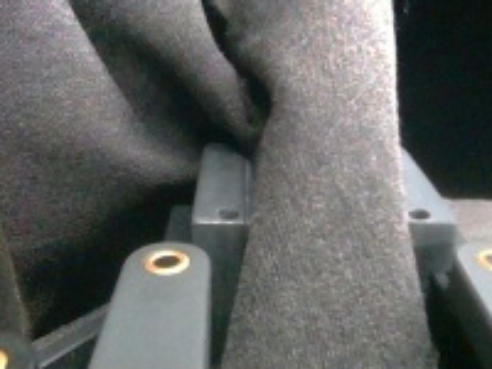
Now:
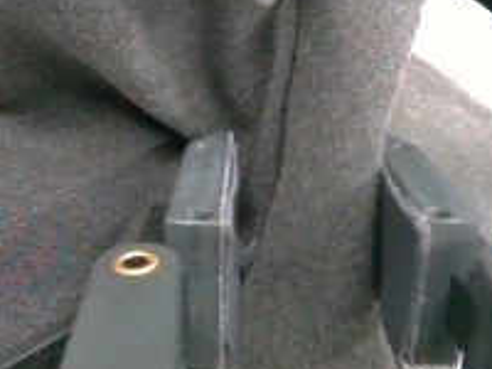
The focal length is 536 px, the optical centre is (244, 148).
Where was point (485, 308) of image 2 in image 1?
on the gripper
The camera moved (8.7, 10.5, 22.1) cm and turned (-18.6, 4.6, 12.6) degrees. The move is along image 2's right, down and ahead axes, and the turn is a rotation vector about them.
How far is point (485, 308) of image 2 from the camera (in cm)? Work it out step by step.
In image 1: it moves with the camera, so can't triangulate
Estimated depth: about 6.5 cm
